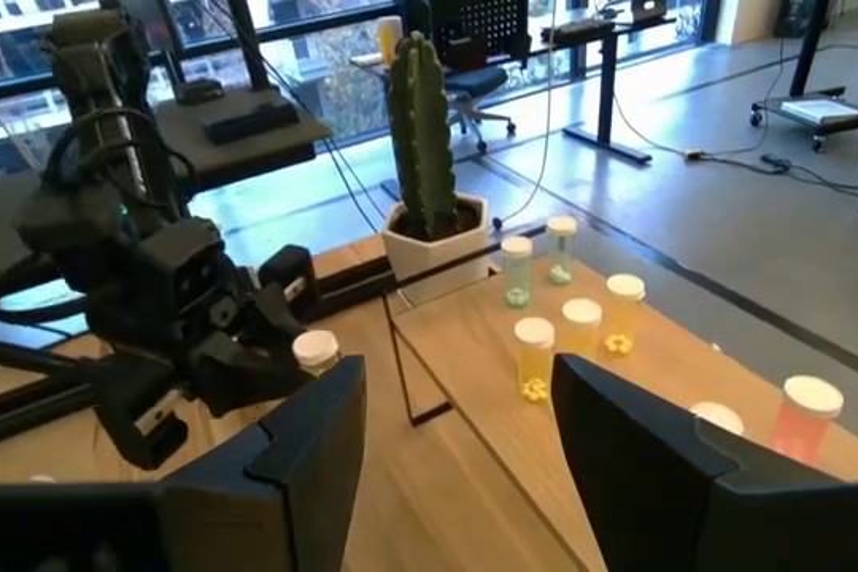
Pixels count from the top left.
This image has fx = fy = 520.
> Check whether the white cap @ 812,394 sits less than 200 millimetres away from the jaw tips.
no
